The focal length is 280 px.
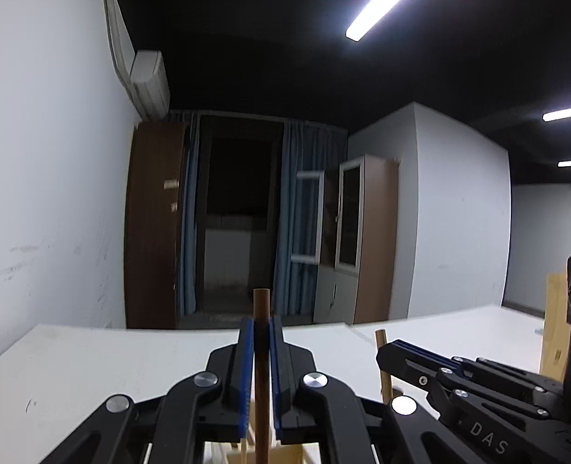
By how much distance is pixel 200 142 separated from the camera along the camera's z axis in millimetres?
3200

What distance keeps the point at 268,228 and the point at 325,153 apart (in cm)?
119.6

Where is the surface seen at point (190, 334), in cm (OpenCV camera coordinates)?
(-30.7, 32.9, 83.4)

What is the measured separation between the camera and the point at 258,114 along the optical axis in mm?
3327

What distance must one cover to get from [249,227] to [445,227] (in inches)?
92.35

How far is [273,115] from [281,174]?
786 mm

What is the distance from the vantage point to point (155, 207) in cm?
209.8

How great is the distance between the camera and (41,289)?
0.767 m

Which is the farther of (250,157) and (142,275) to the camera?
(250,157)

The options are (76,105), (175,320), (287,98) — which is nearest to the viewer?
(76,105)

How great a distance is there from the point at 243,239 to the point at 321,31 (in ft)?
8.574

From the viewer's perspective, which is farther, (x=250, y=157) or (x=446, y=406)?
(x=250, y=157)

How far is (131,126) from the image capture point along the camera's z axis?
1.965 m

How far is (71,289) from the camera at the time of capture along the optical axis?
1.059m

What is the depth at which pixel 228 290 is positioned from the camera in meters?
3.600

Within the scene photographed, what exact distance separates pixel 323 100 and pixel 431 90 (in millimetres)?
1221

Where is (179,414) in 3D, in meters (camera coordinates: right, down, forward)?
(-0.028, 0.049, 0.060)

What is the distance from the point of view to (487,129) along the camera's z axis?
2.390 m

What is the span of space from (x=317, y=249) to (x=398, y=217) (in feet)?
3.331

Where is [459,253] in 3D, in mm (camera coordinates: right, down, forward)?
(1702, 169, 2373)

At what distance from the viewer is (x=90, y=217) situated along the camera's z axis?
4.294 ft

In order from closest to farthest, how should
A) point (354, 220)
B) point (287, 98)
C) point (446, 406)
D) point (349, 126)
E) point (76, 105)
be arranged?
1. point (446, 406)
2. point (76, 105)
3. point (354, 220)
4. point (287, 98)
5. point (349, 126)

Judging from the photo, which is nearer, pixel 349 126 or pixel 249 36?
pixel 249 36
